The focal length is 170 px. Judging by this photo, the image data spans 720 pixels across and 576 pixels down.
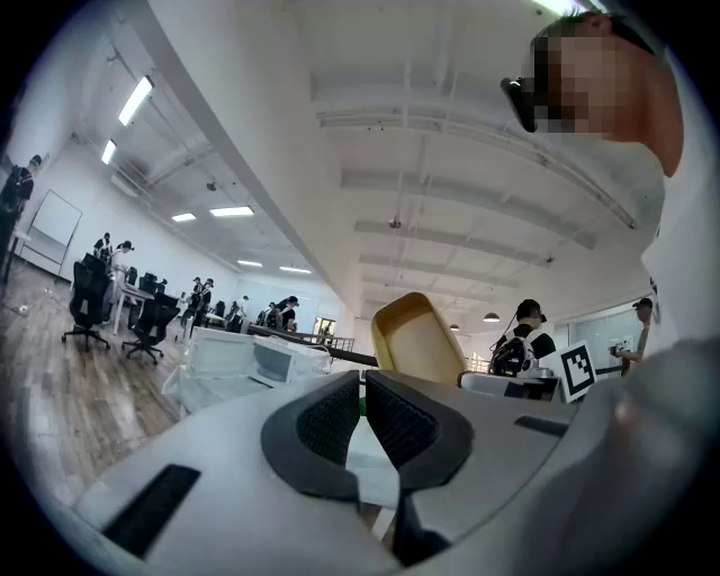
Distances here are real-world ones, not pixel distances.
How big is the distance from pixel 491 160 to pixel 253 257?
24.622 ft

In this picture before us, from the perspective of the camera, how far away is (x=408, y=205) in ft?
10.383

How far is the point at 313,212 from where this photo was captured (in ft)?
7.195

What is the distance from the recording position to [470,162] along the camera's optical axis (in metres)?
1.901

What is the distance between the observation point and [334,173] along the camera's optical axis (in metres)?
2.484

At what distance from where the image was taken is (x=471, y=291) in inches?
223.90

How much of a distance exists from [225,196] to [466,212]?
5.780m

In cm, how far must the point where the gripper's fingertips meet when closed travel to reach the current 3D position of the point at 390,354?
18.3

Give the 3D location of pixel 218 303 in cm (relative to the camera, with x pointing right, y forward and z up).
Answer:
(-580.2, 568.8, -66.0)

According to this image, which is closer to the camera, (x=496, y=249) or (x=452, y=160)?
(x=452, y=160)

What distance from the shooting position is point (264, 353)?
96.9 cm

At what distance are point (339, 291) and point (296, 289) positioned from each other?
258.4cm

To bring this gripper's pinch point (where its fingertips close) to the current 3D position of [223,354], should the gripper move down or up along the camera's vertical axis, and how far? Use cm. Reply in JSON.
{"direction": "down", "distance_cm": 30.7}

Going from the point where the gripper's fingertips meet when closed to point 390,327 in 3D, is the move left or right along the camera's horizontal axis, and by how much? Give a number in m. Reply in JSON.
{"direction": "right", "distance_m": 0.044}

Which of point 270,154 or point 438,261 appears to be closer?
point 270,154

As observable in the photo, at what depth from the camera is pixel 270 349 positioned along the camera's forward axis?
97.9 cm

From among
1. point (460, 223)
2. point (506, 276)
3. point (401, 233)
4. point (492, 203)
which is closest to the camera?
point (492, 203)

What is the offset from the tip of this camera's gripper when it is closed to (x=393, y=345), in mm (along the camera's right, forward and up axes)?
(46, 172, -49)

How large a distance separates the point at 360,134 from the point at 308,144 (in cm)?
81.0

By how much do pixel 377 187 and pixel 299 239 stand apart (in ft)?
5.348

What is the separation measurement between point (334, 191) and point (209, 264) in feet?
19.953

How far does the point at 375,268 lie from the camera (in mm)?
5995

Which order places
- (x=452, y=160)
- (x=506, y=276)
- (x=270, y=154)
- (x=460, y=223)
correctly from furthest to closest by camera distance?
(x=506, y=276) → (x=460, y=223) → (x=452, y=160) → (x=270, y=154)

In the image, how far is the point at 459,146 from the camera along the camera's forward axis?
1.736 metres

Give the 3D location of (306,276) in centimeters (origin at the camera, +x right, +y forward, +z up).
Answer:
(-206.2, 614.4, 40.3)

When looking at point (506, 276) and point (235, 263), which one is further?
point (235, 263)

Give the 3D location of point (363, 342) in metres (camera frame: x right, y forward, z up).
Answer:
(0.082, 6.719, -2.271)
